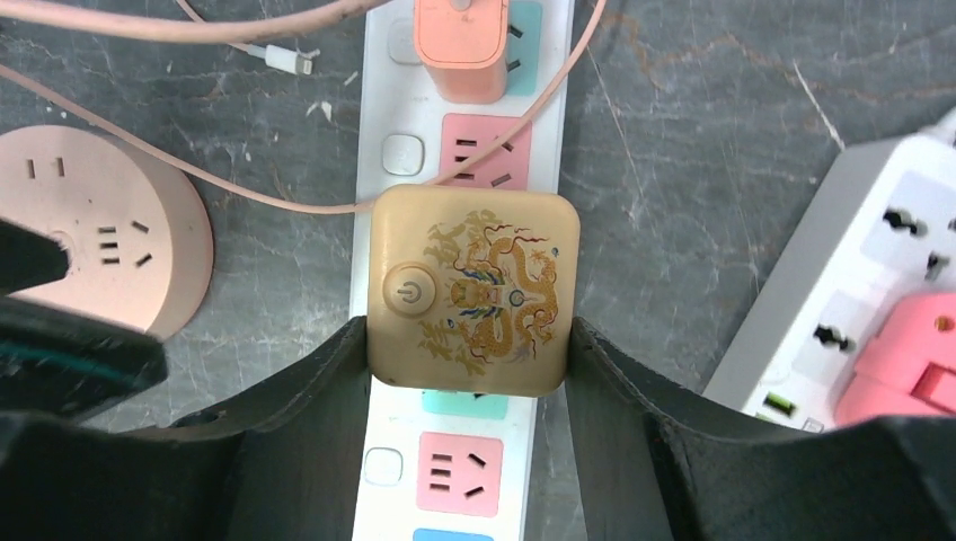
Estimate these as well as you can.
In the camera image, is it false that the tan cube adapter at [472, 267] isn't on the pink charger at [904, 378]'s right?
no
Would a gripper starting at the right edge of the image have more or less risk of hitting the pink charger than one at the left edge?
more
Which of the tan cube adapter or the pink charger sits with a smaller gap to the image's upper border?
the tan cube adapter
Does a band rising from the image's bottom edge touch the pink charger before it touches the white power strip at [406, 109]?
yes
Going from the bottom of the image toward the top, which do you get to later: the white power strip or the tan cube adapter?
the white power strip
